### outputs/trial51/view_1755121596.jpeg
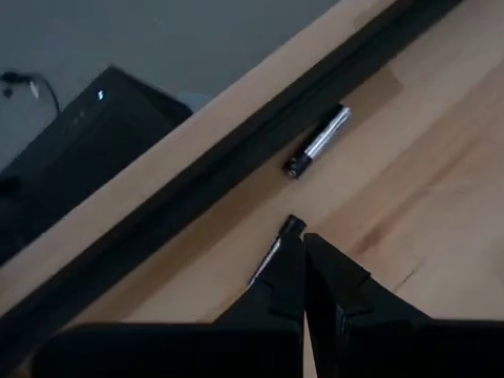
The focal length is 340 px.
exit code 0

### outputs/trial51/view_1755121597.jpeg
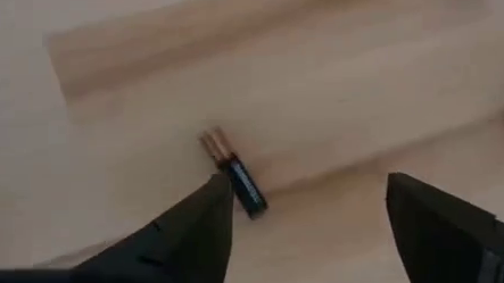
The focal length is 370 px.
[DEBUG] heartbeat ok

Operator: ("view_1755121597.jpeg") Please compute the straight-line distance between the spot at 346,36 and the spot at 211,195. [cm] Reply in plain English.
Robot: Around 11.3 cm.
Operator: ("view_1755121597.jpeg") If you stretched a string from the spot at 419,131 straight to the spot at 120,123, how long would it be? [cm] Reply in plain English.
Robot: It comes to 13.9 cm.
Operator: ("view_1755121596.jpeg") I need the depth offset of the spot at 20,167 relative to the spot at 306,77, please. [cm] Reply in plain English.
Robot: It's 36.3 cm farther away.
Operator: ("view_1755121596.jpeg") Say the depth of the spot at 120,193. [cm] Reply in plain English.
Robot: Somewhere near 17.2 cm.
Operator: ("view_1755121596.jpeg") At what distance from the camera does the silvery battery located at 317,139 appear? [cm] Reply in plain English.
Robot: Depth: 16.8 cm.
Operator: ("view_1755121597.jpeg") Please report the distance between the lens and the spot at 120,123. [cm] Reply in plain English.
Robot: The camera is 16.4 cm from the spot at 120,123.
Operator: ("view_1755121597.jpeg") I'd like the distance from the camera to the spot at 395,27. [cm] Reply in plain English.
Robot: That's 16.9 cm.
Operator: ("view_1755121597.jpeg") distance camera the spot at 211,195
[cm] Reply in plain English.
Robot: 9.1 cm.
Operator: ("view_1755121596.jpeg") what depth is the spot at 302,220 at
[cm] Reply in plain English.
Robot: Close to 17.0 cm.
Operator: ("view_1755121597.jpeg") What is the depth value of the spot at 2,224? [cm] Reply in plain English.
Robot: Somewhere near 16.3 cm.
